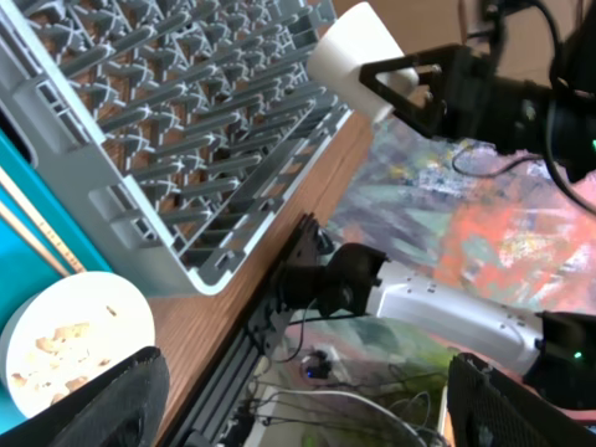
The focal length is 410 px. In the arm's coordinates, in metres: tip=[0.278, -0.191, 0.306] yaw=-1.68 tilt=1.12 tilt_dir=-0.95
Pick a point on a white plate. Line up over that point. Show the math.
White plate: at (77, 302)
Where the gripper would land: left of the picture
Error right in the picture: about 0.098 m
Error up in the picture: about 0.013 m
Picture right, in the arm's axes = (cos(yaw), sin(yaw)) = (cos(-1.68), sin(-1.68)) = (-0.109, -0.994)
Picture up, in the arm's axes = (-sin(yaw), cos(yaw)) = (0.994, -0.109)
Move = error right * picture right + error up * picture up = 0.098 * (-0.109, -0.994) + 0.013 * (0.994, -0.109) = (0.002, -0.099) m
New position = tip + move = (0.278, -0.191) + (0.002, -0.099) = (0.280, -0.290) m
Distance to move = sqrt(0.002^2 + (-0.099)^2) = 0.099 m
Lined up before moving (within 0.02 m)? 0.099 >= 0.02, so no
